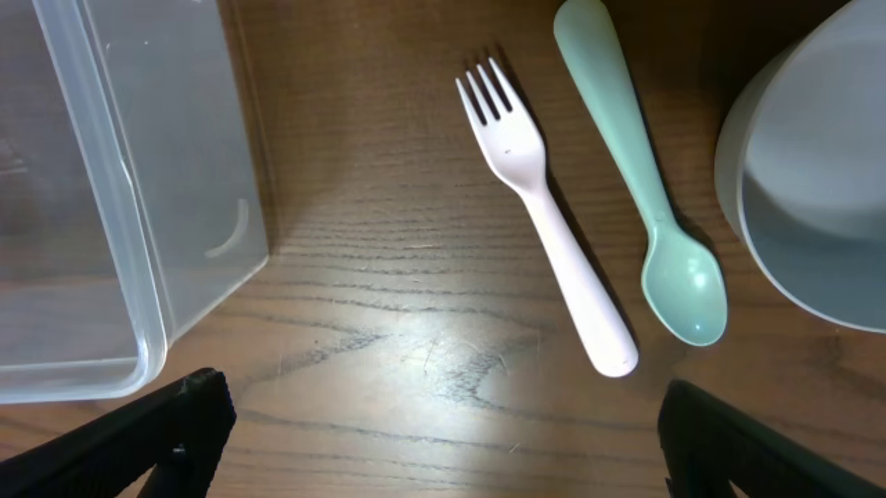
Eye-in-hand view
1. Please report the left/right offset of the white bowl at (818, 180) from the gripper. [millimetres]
right: 160 millimetres
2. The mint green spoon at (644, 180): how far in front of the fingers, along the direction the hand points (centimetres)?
roughly 11.5 centimetres
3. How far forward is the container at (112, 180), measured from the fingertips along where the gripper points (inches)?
roughly 2.0 inches
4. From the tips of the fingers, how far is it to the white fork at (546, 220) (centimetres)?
roughly 12.8 centimetres
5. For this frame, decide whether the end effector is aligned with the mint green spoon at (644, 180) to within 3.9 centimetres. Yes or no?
no
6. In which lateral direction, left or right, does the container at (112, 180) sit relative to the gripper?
left
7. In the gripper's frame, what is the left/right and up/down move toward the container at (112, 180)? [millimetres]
left: 93 millimetres / up: 36 millimetres
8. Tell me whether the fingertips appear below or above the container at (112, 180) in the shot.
below
